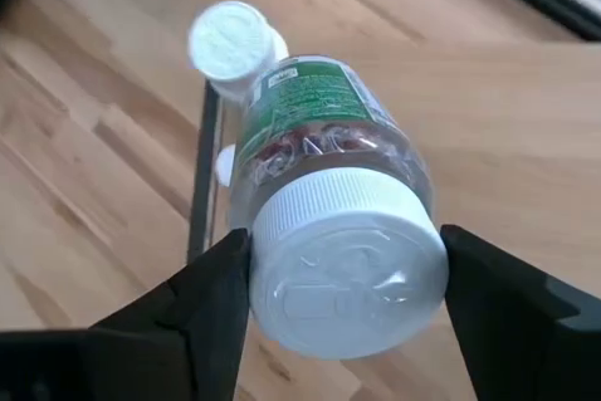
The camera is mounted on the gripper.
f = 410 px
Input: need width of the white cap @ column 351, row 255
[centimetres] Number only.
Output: 4.4
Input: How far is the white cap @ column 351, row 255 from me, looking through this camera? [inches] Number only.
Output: 3.6
